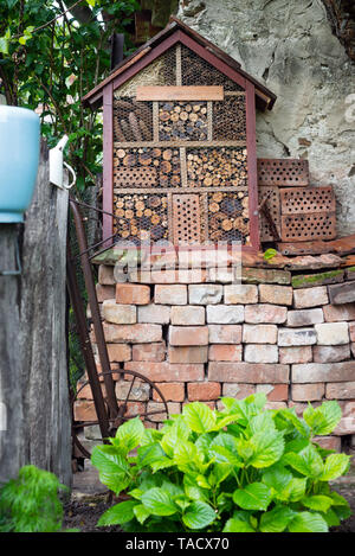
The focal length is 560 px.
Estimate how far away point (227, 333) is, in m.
3.977
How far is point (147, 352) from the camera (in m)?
3.984
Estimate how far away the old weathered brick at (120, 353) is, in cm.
397.7
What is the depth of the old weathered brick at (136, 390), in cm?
397.5
